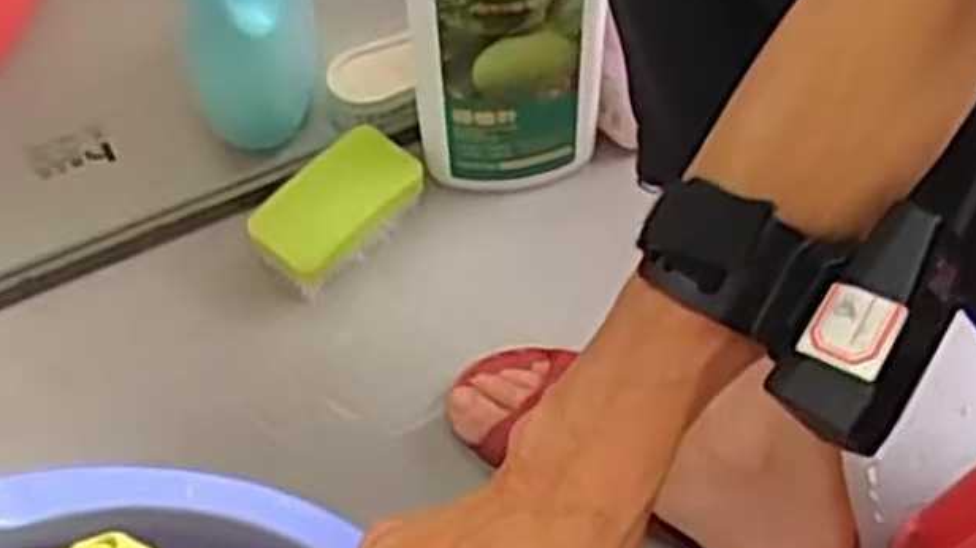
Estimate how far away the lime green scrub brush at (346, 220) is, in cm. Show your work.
Edges: (272, 268), (406, 149)
True size parallel to the image plane: about 11.3 cm
Apparent size = sqrt((406 - 272)^2 + (268 - 149)^2) = 179 px
Focal length: about 1240 px
Distance = focal length * true size / apparent size = 1240 * 11.3 / 179 = 78.3 cm
